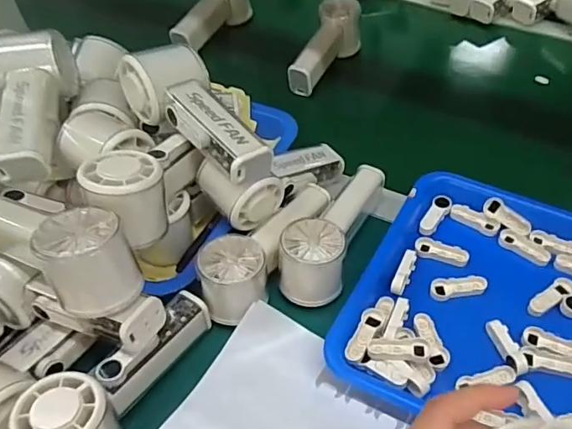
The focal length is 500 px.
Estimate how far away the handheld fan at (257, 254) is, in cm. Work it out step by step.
Edges: (205, 304), (324, 189)
Physical size ≈ 14.7 cm
Apparent size = √((324 − 205)² + (304 − 189)²) = 165 px
Distance = focal length × physical size / apparent size = 500 × 14.7 / 165 = 44.5 cm
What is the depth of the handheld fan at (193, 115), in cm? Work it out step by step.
Edges: (140, 51), (242, 184)
Physical size ≈ 14.2 cm
Apparent size = √((242 − 140)² + (184 − 51)²) = 168 px
Distance = focal length × physical size / apparent size = 500 × 14.2 / 168 = 42.3 cm
